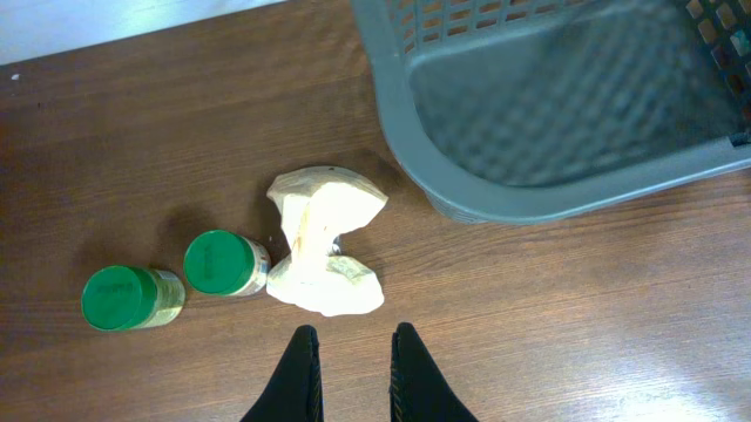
the container near 134,297 width estimate (m) = 0.062
the container near 134,297 depth value (m) = 0.383
